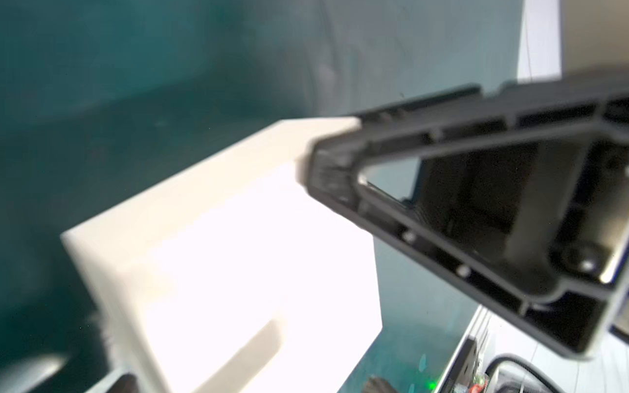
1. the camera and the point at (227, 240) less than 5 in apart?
Yes.
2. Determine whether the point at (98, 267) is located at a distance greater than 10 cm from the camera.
No.
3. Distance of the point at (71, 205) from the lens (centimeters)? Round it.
8
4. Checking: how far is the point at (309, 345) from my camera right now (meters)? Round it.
0.11
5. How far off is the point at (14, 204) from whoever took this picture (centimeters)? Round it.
7
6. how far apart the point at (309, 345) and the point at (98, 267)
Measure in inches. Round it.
3
